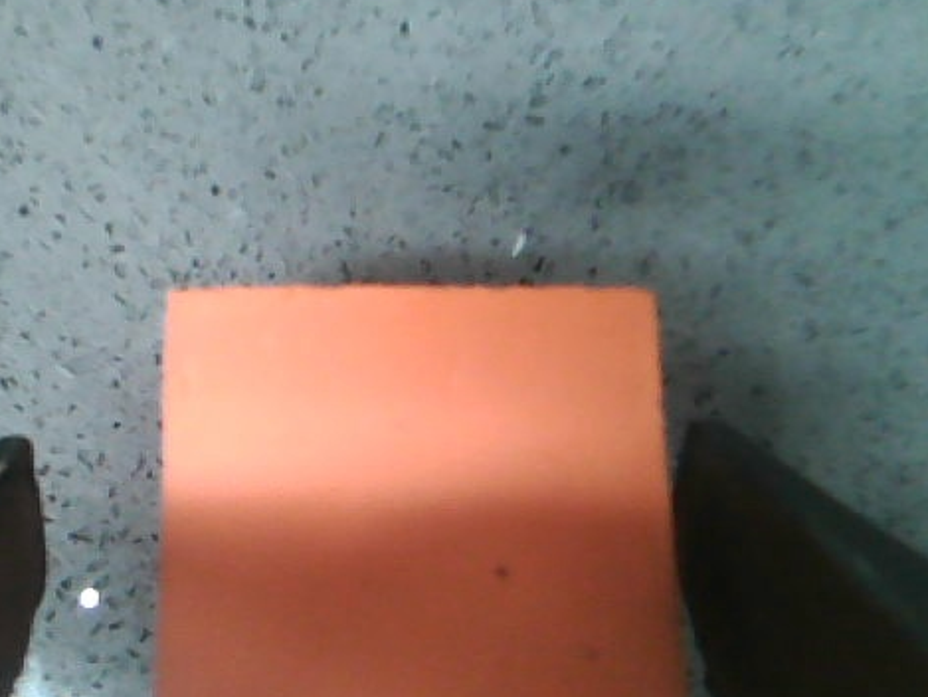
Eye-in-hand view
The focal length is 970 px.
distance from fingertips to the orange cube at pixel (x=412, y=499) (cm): 0.5
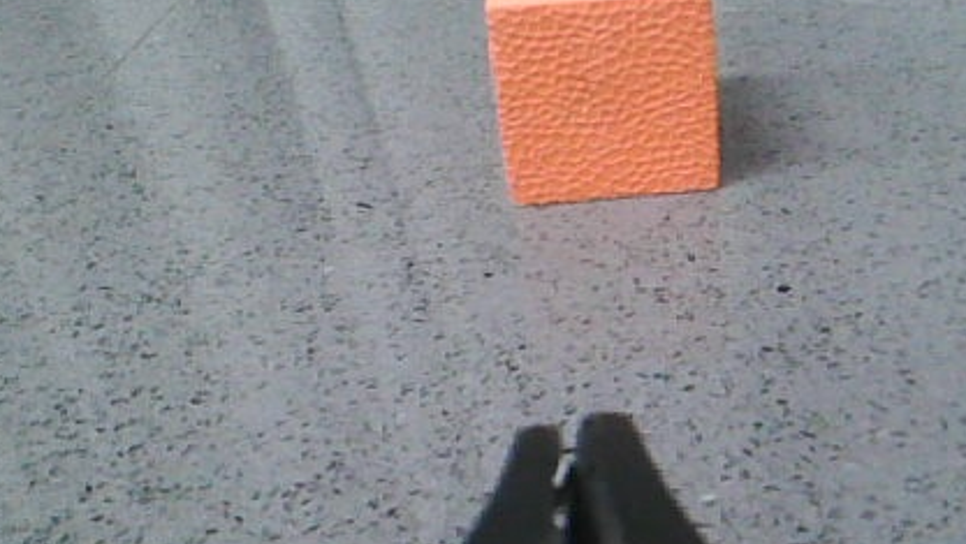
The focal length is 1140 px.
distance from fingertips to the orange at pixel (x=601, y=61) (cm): 19.5
